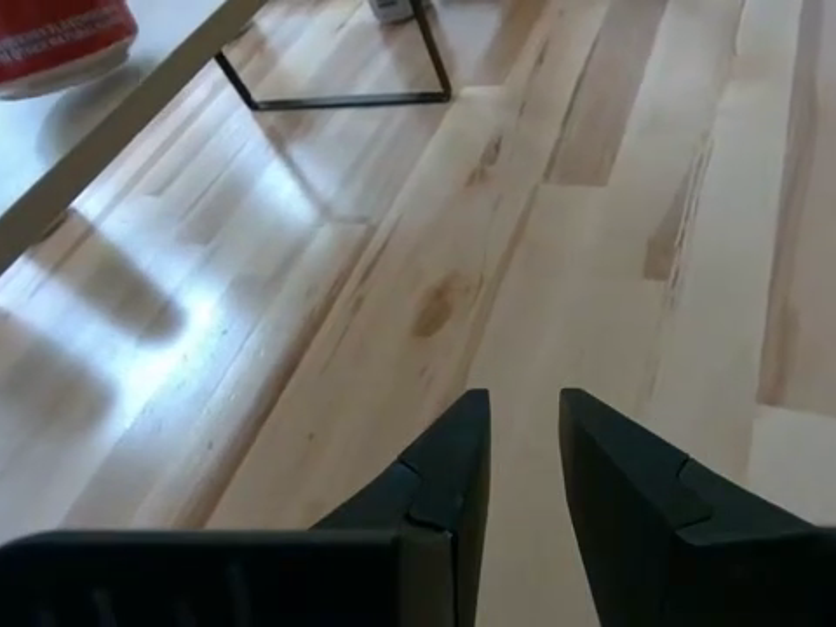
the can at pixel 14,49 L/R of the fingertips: left
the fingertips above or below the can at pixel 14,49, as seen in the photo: below
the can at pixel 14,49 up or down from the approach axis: up
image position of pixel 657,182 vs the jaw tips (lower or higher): higher
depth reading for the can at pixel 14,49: 19 cm
